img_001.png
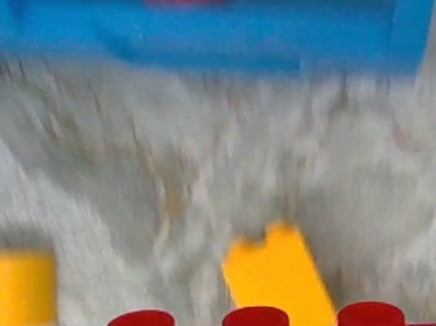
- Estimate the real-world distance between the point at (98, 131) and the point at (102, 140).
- ~4 millimetres
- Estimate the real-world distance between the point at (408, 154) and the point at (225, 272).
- ~90 millimetres
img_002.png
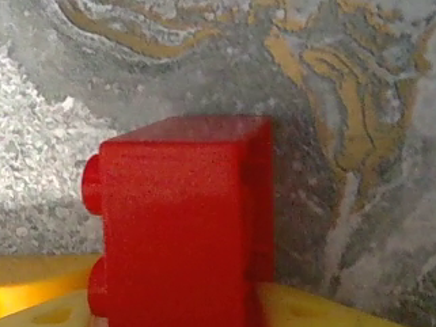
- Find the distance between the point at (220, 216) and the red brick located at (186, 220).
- ~5 millimetres
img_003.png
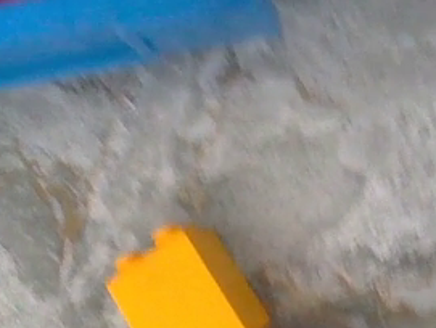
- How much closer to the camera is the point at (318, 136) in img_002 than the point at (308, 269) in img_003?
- 116 millimetres
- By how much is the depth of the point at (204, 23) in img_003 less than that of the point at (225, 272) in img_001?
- 47 millimetres
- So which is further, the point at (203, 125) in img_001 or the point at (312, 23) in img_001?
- The point at (203, 125) in img_001
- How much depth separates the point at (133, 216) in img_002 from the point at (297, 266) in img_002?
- ~24 millimetres
